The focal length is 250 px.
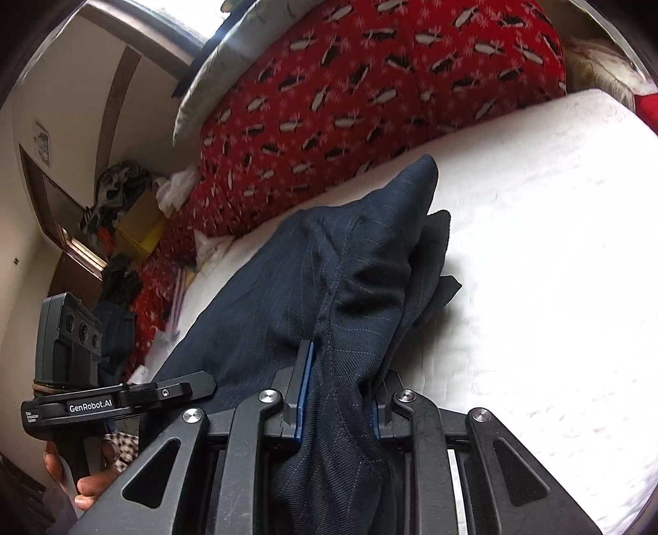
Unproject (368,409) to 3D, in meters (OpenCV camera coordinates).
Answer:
(0.012, 0.045, 0.078)

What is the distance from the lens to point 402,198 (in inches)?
4.69

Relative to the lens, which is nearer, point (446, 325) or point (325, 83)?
point (446, 325)

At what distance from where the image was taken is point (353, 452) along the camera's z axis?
6.4cm

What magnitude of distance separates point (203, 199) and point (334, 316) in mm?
667

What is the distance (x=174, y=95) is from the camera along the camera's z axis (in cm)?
53.5

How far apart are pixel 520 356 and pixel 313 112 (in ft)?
1.459

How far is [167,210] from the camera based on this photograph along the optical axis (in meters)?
0.742

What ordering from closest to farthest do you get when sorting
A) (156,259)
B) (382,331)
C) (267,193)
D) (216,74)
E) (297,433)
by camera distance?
(297,433), (382,331), (216,74), (267,193), (156,259)

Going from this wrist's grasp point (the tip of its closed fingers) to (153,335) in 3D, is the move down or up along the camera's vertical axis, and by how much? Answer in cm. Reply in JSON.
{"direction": "down", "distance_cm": 19.1}

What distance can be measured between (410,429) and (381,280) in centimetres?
6.2

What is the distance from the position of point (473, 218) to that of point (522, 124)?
0.173 metres

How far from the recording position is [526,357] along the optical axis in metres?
0.116

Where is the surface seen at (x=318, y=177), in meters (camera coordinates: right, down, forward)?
(-0.028, -0.202, 0.479)

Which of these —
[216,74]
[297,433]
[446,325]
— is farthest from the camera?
[216,74]

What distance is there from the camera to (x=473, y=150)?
0.785 ft

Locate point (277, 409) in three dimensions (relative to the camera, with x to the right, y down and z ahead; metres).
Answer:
(-0.018, 0.043, 0.074)

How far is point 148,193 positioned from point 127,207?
11.7 centimetres

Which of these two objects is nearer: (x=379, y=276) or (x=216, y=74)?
(x=379, y=276)

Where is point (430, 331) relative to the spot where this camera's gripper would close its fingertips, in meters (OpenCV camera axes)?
(0.070, 0.002, 0.042)

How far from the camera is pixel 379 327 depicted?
3.88 inches

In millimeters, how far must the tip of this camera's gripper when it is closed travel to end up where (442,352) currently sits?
80

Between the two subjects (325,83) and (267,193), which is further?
(267,193)

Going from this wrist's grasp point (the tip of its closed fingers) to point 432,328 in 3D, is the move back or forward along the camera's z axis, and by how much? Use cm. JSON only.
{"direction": "forward", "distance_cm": 4.4}

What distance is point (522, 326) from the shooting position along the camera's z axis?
0.415 ft

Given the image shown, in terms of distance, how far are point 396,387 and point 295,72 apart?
1.485 ft

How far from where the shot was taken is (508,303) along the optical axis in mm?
141
